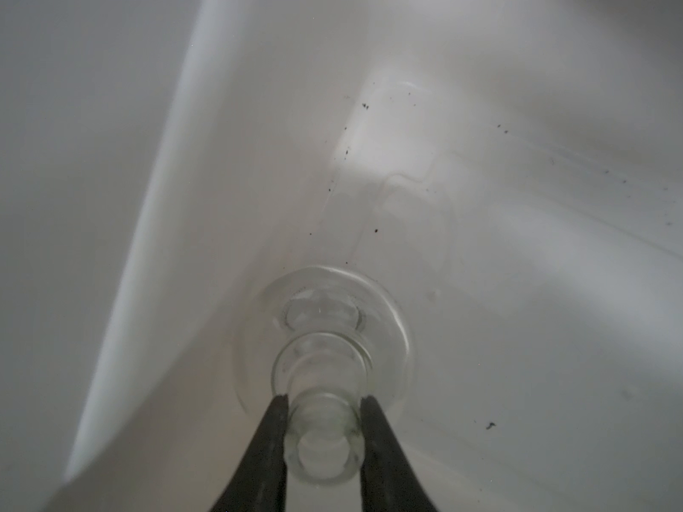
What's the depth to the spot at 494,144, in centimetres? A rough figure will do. around 15 cm
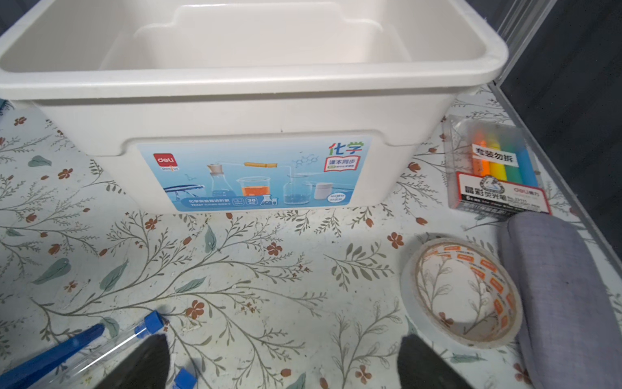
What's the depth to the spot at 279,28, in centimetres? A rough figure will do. around 33 cm
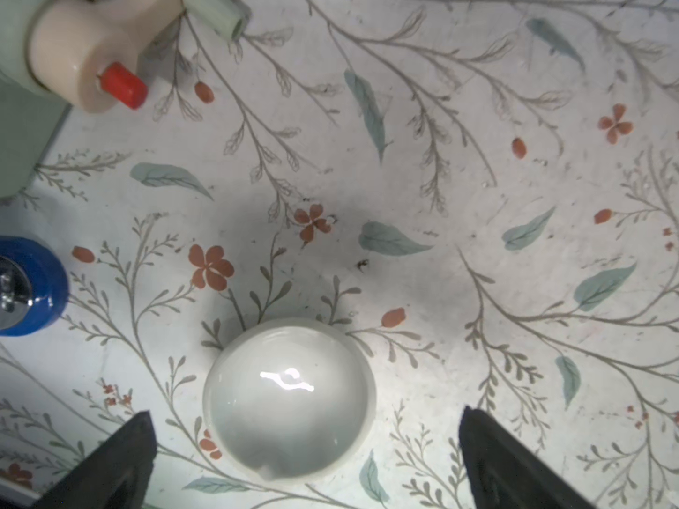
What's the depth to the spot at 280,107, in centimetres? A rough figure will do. around 12 cm
